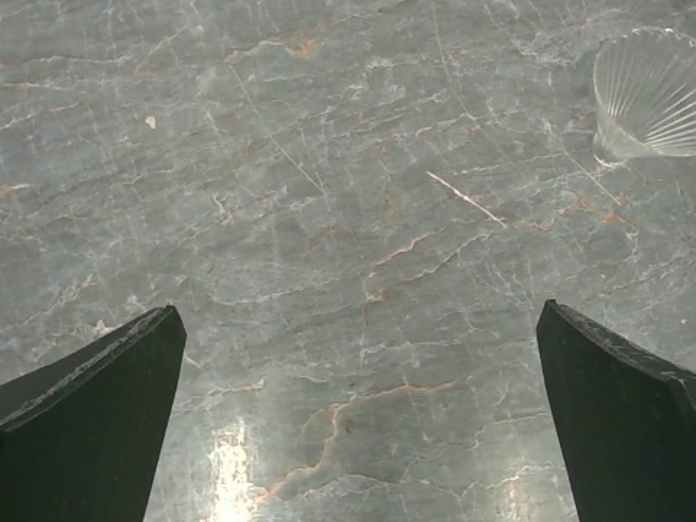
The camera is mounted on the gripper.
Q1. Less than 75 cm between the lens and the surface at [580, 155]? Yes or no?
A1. yes

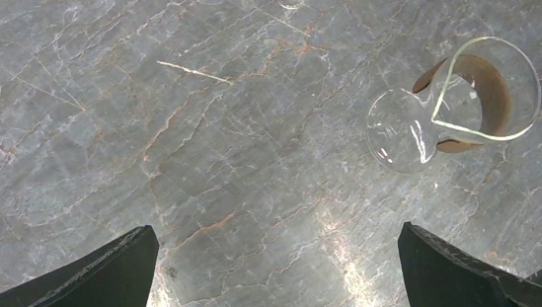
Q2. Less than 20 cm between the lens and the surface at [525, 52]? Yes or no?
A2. no

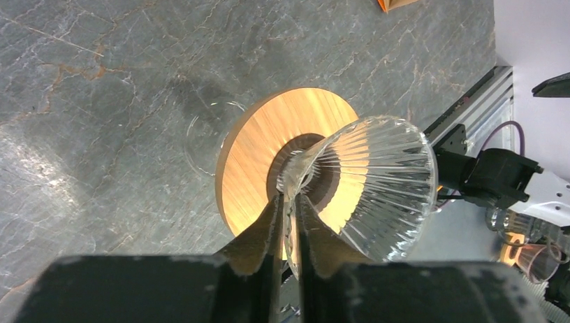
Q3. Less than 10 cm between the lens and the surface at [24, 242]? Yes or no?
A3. no

